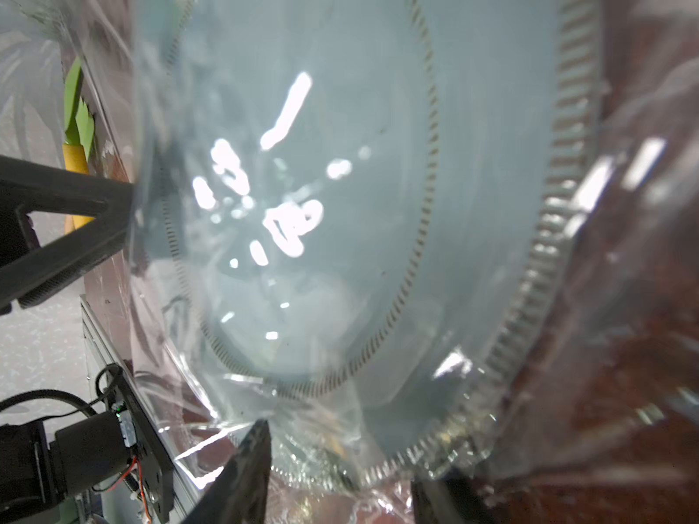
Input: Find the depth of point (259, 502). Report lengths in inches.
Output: Approx. 3.1 inches.
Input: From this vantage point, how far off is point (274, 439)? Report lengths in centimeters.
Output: Approx. 13.8 centimeters.
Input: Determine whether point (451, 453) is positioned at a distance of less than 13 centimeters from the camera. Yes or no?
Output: Yes.
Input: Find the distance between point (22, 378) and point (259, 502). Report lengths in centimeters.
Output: Approx. 67.5 centimeters.
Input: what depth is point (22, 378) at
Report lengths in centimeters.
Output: Approx. 47.5 centimeters.
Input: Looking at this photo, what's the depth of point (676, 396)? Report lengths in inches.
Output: Approx. 2.4 inches.
